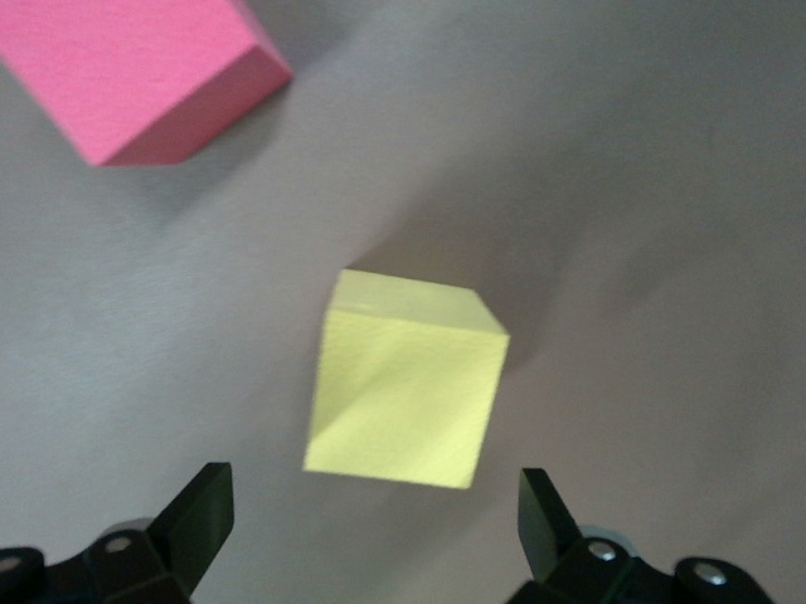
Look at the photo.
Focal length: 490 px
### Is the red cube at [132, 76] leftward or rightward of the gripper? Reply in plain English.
To line up with the red cube at [132, 76], the gripper must shift left.

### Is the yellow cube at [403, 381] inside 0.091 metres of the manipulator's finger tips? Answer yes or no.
yes

